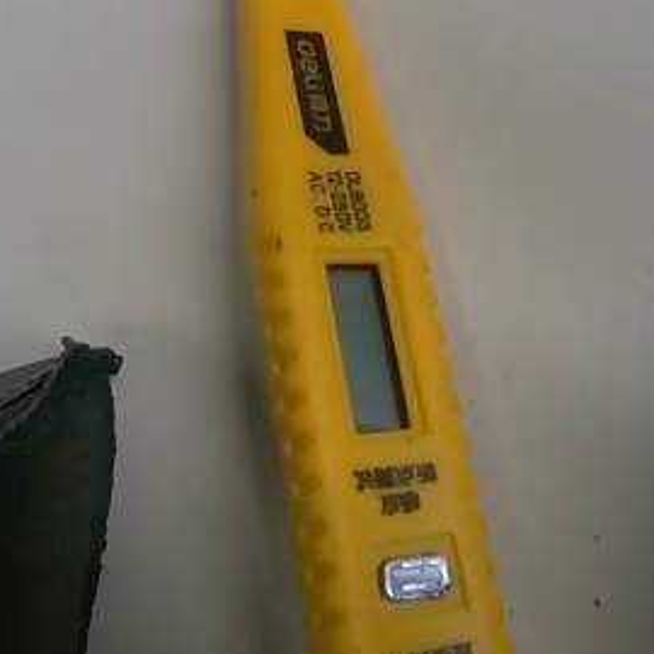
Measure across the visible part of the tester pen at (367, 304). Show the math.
Real size ≈ 1.7 cm
Opposite edges: (266, 325), (432, 292)
Size in pixels = √((432 - 266)² + (325 - 292)²) = 169 px
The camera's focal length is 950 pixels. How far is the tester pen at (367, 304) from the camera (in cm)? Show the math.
Depth = focal length · real size / size in pixels = 950 · 1.7 / 169 = 9.6 cm
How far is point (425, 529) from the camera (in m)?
0.086
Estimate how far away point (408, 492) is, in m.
0.086
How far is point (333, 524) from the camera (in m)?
0.083
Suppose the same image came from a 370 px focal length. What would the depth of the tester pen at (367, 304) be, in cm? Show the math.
Depth = focal length · real size / size in pixels = 370 · 1.7 / 169 = 3.7 cm
